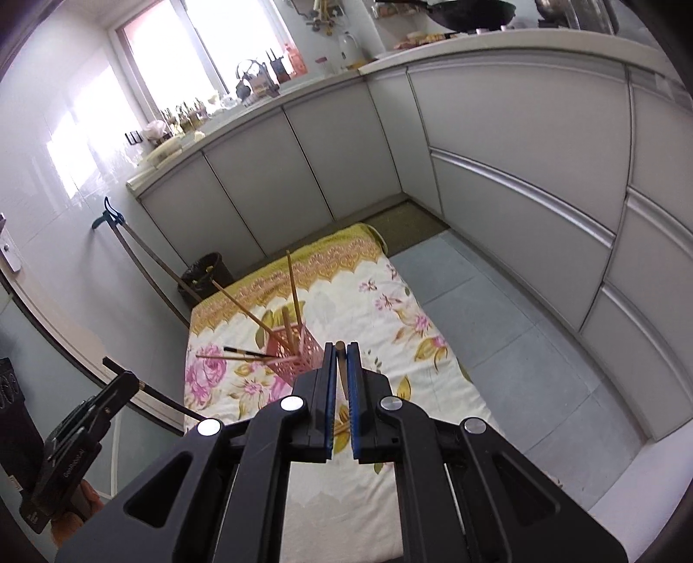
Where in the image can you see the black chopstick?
(164,401)

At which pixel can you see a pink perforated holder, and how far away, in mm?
(304, 347), 424 mm

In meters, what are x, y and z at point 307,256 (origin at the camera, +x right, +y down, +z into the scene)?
(-0.100, -0.086, 0.770)

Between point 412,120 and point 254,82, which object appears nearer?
point 412,120

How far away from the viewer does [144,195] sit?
0.963 meters

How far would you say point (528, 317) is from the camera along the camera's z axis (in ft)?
2.285

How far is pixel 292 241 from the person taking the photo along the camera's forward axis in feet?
4.492

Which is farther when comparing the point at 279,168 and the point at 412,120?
the point at 279,168

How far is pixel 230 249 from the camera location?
4.198 feet

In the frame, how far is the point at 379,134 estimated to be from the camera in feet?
3.747

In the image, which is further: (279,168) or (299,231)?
(299,231)

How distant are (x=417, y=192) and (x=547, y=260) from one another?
29.92 inches

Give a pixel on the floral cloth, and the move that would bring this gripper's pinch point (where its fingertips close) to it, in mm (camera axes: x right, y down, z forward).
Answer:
(390, 311), offset (97, 14, 399)

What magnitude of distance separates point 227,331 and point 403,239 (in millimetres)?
871

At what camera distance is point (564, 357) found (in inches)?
21.72

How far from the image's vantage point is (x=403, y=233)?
4.049 ft

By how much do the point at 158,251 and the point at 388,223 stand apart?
45.18 inches

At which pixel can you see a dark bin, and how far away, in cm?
[208, 269], 103.3 cm

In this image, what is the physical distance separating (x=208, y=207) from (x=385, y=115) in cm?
92.8

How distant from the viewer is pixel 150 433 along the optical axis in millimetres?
475

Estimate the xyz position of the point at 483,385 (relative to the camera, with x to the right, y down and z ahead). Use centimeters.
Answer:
(39.1, 27.3, 62.7)

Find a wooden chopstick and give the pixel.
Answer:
[341, 354]
